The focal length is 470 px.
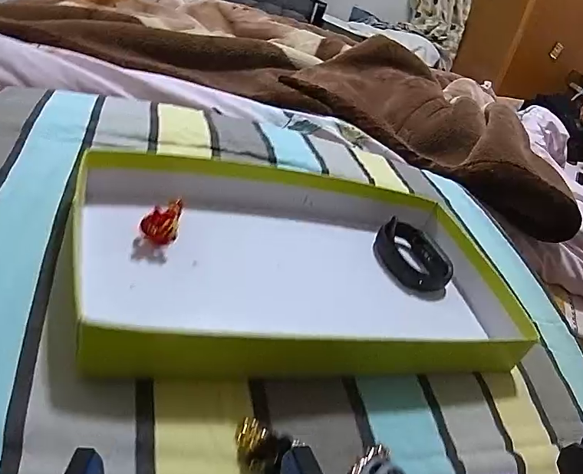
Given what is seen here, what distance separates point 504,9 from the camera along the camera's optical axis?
1956mm

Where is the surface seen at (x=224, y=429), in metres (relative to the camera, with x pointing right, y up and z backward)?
(-0.026, -0.079, -0.181)

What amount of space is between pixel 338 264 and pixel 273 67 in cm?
62.4

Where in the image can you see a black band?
(413, 263)

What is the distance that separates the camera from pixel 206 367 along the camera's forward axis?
192 mm

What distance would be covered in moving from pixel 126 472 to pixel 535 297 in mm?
382

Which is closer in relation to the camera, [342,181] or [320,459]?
[320,459]

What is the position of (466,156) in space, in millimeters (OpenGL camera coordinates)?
(275, 133, -700)

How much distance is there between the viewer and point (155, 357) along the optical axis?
0.178 m

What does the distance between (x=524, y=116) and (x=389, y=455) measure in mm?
1196

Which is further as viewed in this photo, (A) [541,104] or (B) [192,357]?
(A) [541,104]

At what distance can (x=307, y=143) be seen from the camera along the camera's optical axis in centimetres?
47.5

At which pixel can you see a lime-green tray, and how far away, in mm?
(296, 344), 198 mm

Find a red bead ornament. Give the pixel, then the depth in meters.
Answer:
(161, 224), 0.255 meters

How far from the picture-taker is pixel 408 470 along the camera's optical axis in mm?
198

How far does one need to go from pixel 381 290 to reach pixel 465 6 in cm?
260.6

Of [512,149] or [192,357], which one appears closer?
[192,357]

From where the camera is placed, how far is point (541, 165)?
0.710 meters

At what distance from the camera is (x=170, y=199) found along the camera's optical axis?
0.993 ft

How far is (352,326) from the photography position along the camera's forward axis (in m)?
0.265

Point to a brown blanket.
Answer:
(390, 116)
